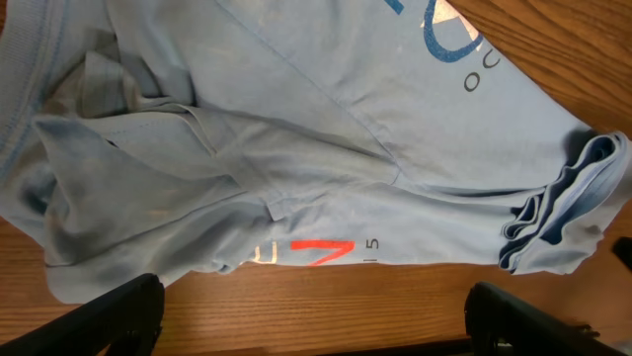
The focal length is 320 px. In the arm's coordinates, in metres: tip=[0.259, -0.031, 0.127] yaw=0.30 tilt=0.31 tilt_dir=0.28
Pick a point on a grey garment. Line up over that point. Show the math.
Grey garment: at (235, 132)
Spot straight below the gripper: (256, 149)
Gap right in the picture ≈ -0.011 m
Gap up in the picture ≈ 0.013 m
Picture right, in the arm's axes = (cos(yaw), sin(yaw)) = (cos(0.30), sin(0.30)) = (0.955, 0.296)
Picture up, in the arm's axes = (-sin(yaw), cos(yaw)) = (-0.296, 0.955)
Move = gap right · picture right + gap up · picture up = -0.011 · (0.955, 0.296) + 0.013 · (-0.296, 0.955) = (-0.014, 0.009) m
Goal = tip + move = (0.259, -0.031) + (-0.014, 0.009) = (0.245, -0.022) m
Distance to move = √((-0.014)² + 0.009²) = 0.017 m
Lined up to begin with (within 0.02 m)? 0.017 < 0.02, so yes
